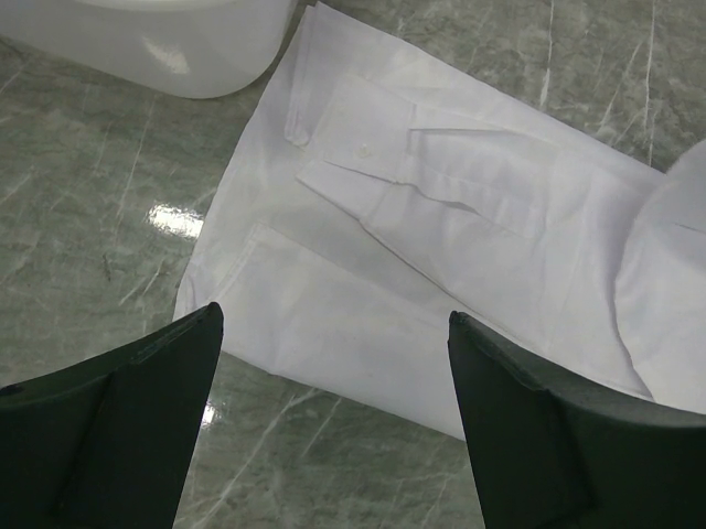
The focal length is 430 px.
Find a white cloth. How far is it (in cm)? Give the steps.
Pixel: (393, 193)
Opposite edges: (232, 159), (617, 334)
Size in pixels = sqrt((617 - 232)^2 + (334 - 159)^2) = 423 px
Real size: about 32.5 cm
Distance from the camera = focal length * real size / size in pixels = 430 * 32.5 / 423 = 33.0 cm
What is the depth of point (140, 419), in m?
0.094
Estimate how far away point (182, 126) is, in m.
0.300
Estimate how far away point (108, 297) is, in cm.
28.4
